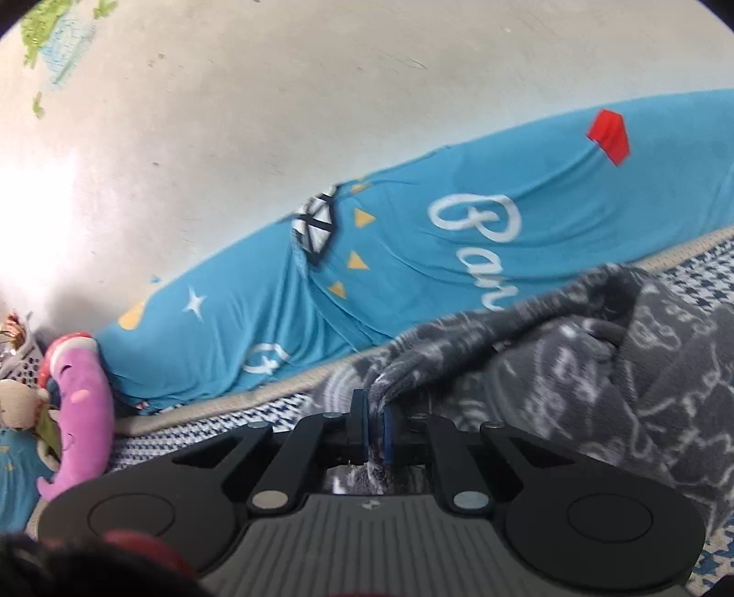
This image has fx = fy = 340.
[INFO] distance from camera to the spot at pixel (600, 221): 0.274 m
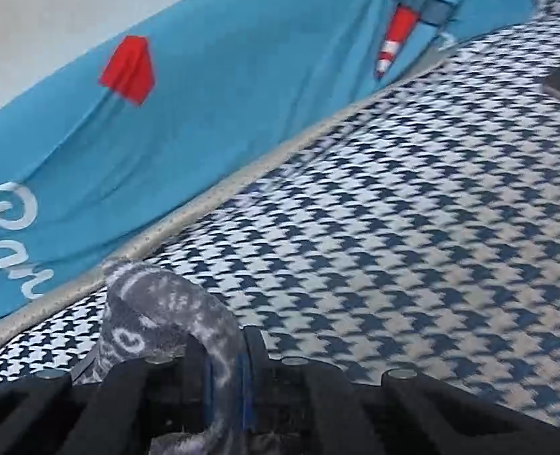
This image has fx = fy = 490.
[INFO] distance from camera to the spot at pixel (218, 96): 0.449 m
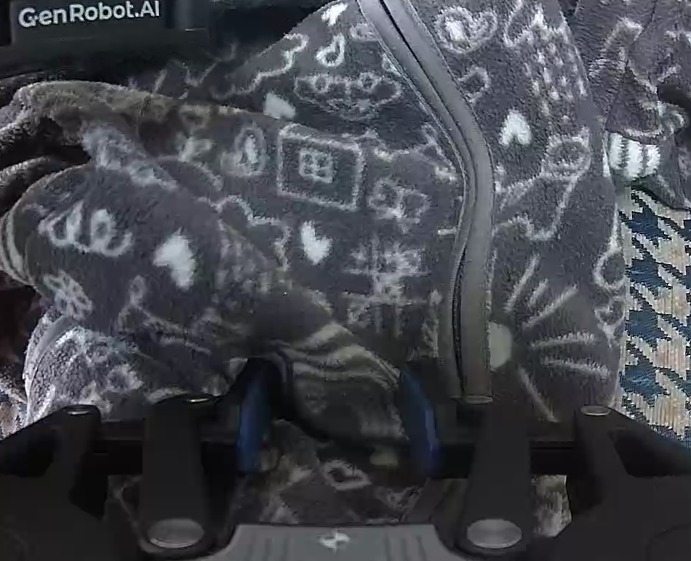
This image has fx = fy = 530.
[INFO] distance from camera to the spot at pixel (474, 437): 0.085 m
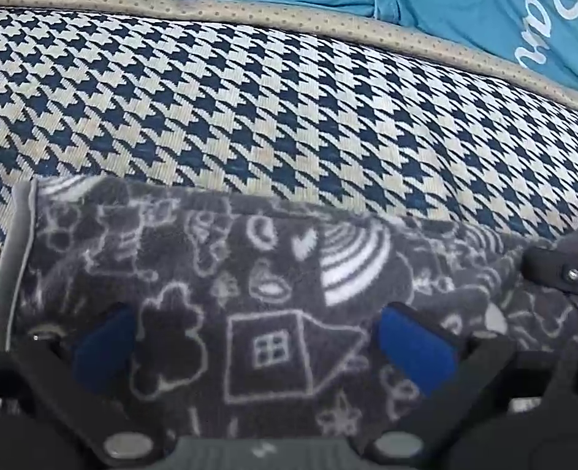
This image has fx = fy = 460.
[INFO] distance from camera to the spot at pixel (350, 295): 0.168 m
